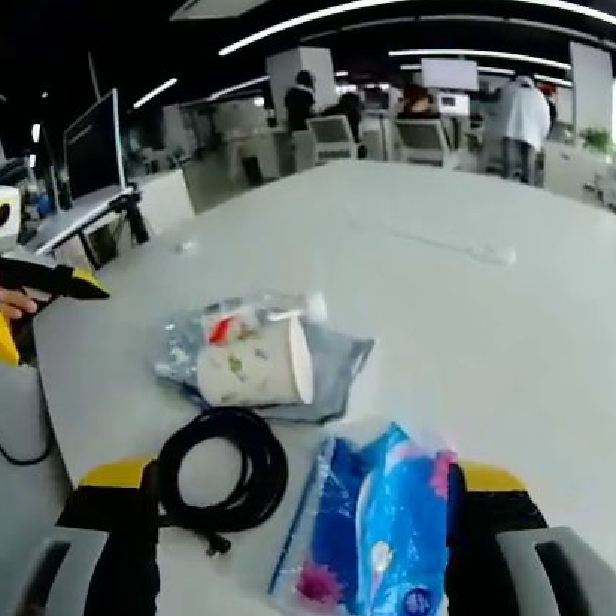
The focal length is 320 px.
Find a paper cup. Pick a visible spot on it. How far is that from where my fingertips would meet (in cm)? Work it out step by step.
Where the fingertips would meet: at (323, 455), depth ≈ 12.8 cm
Paper cup: at (264, 369), depth ≈ 22.0 cm
Ahead = object depth − fingertip depth = 22.0 − 12.8 = 9.2 cm
Right of the fingertips ≈ -3.4 cm
Down from the fingertips ≈ -2.6 cm
Straight-line distance = √(ahead² + right² + down²) = √(9.2² + (-3.4)² + (-2.6)²) = 10.1 cm
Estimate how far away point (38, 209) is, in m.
1.823
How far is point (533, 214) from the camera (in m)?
0.530
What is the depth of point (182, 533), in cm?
18.7
